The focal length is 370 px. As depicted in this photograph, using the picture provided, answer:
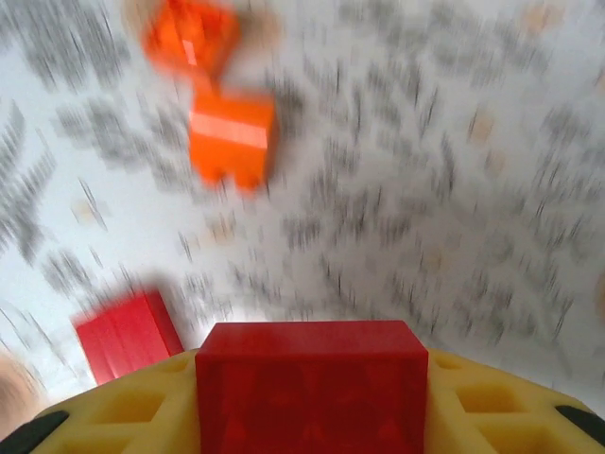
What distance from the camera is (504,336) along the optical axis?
0.166m

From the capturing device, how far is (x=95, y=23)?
175 millimetres

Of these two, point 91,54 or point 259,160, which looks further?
point 91,54

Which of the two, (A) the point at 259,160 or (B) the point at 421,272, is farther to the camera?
(B) the point at 421,272

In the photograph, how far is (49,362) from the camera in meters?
0.161

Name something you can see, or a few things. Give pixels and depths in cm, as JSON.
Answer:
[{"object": "held brick", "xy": [311, 378], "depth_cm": 7.1}]

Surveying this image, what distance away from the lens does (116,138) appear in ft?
0.560

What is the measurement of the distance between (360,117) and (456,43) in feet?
0.200

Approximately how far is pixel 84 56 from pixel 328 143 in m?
0.124

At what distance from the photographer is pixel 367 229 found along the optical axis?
0.169 m

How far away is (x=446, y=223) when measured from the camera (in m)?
0.170

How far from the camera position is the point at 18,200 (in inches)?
6.59

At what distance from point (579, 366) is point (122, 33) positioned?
0.263m

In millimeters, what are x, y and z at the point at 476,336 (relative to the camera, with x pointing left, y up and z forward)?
(-77, -49, 165)

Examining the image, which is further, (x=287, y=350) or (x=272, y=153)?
(x=272, y=153)

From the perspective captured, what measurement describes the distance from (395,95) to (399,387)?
14.2 cm

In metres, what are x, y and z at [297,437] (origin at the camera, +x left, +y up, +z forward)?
(0.002, -0.041, 0.072)

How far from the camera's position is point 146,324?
14.9cm
